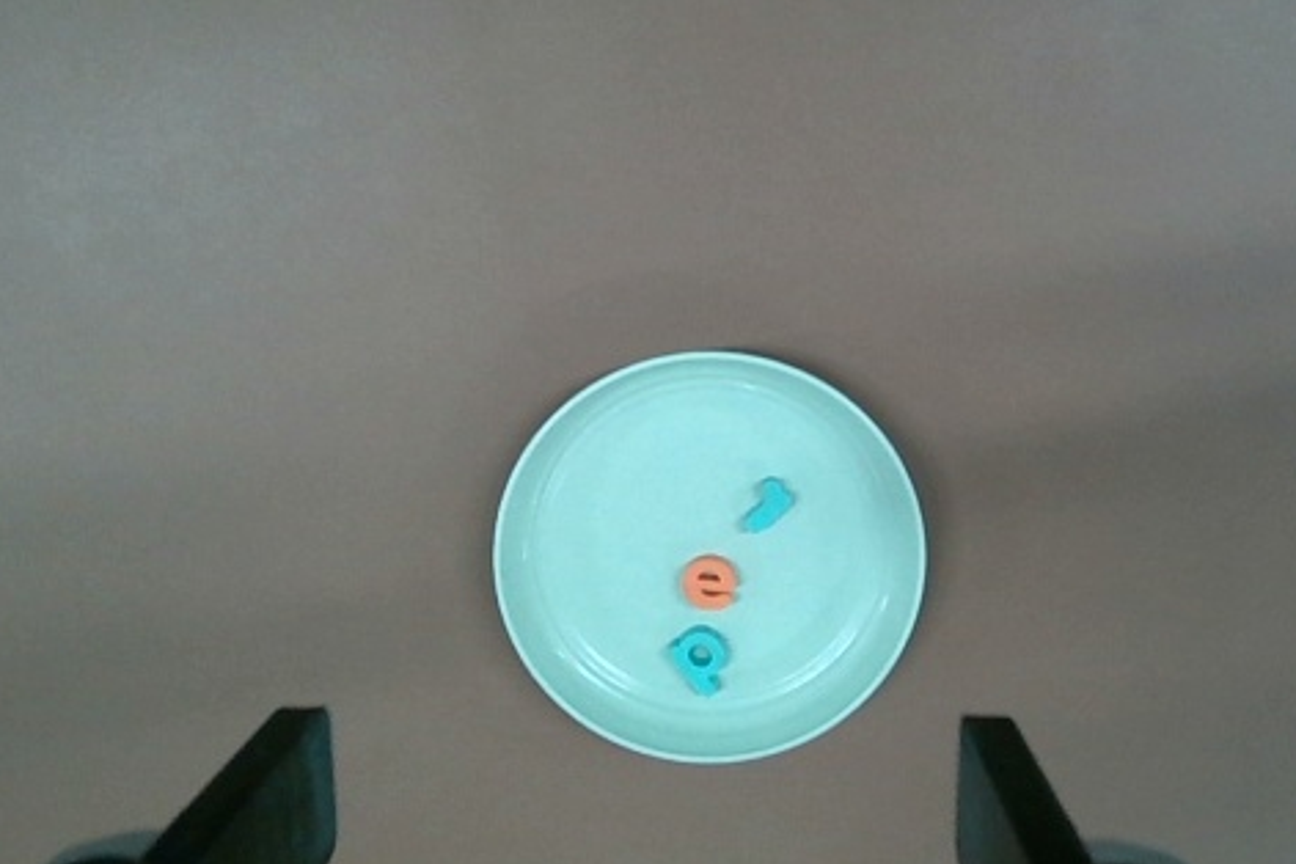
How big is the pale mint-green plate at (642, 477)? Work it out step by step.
Real size ≈ 19.7 cm
Edges: (496, 557), (923, 557)
Apparent size = 923 − 496 = 427 px
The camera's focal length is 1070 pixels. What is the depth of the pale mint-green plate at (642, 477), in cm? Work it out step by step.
Depth = focal length × real size ÷ apparent size = 1070 × 19.7 ÷ 427 = 49.4 cm
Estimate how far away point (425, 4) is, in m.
0.47
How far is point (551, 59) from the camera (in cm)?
47.6
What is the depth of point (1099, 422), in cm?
50.2
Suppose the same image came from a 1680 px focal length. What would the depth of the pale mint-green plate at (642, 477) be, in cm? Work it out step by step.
Depth = focal length × real size ÷ apparent size = 1680 × 19.7 ÷ 427 = 77.5 cm
